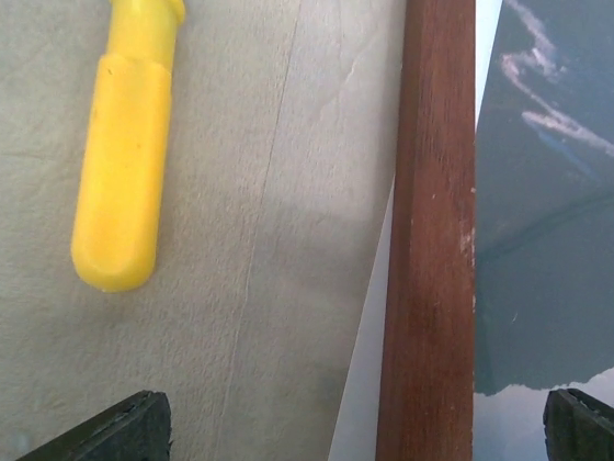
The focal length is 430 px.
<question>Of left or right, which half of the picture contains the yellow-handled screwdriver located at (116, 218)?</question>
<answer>left</answer>
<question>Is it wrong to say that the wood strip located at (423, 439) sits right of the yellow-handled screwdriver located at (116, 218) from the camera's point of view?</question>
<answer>no</answer>
